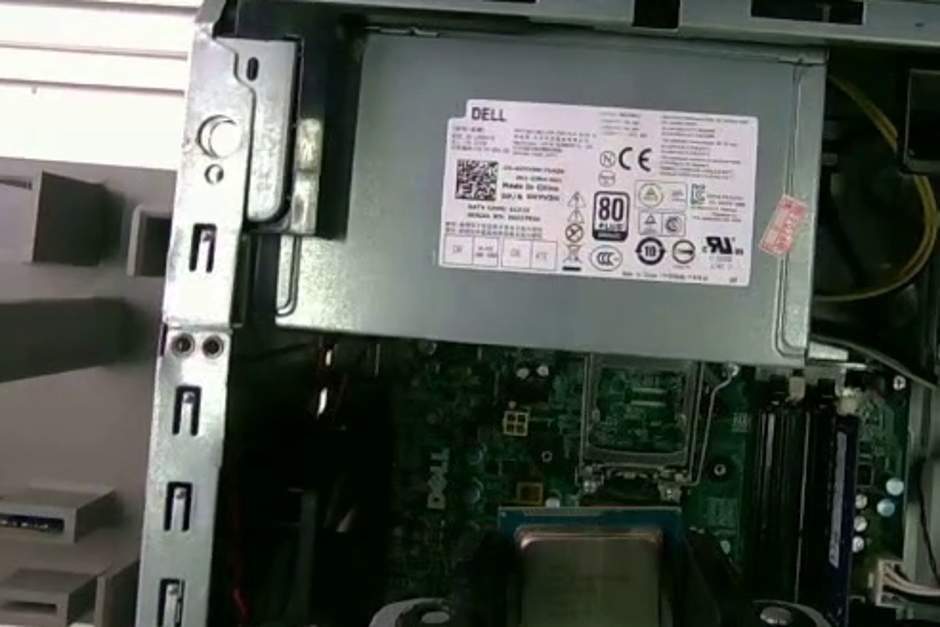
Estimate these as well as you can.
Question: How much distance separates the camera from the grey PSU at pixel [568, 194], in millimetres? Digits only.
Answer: 189

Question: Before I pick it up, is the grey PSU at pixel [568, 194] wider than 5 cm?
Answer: Yes.

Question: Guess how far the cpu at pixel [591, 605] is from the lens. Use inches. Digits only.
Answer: 5.9

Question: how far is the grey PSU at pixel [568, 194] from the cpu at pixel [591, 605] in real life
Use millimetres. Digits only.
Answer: 94

